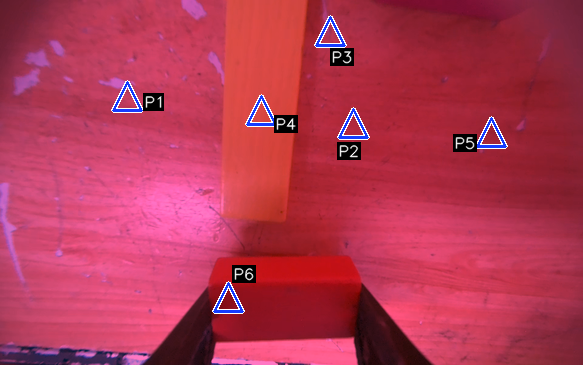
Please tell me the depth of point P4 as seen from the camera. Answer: approx. 8.0 cm
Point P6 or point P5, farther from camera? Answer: point P5
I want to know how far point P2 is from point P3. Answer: approx. 3.8 cm
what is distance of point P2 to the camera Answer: approx. 9.7 cm
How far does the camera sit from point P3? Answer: approx. 8.8 cm
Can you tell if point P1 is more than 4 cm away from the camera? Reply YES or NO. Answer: YES
